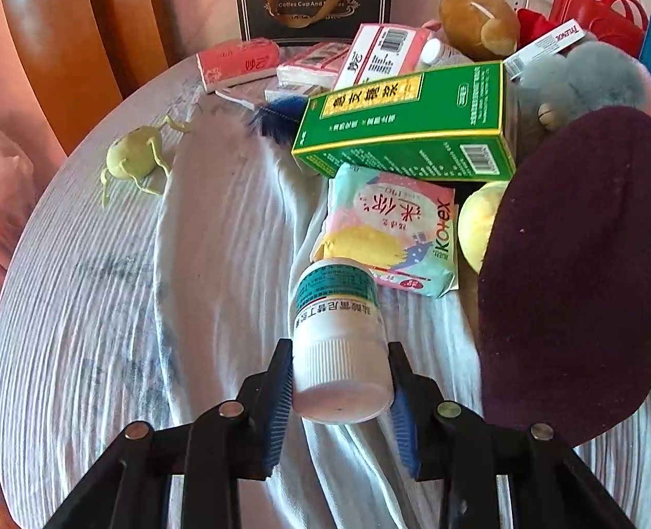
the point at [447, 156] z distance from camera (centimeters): 16.1
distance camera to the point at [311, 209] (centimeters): 24.4
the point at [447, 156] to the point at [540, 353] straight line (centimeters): 12.1
